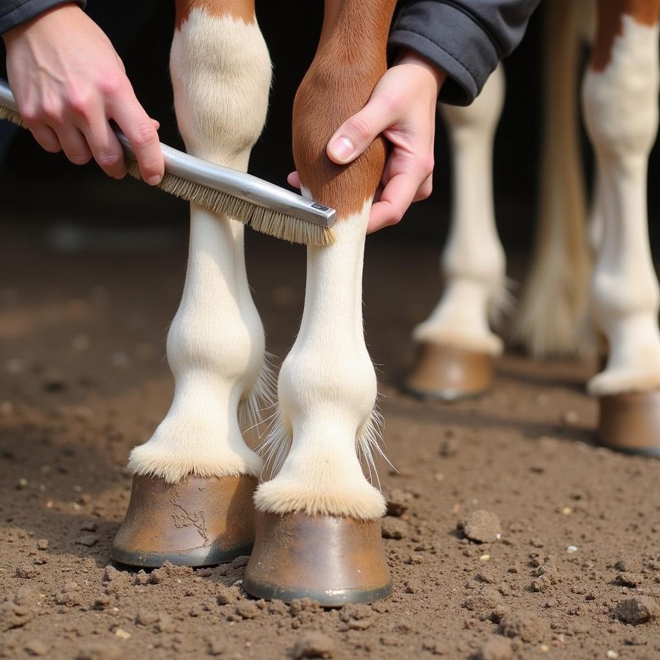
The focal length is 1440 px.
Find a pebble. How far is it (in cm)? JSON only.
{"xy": [481, 526], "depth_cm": 134.1}
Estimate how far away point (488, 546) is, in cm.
132.6
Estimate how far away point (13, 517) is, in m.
1.35
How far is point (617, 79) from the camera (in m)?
1.61
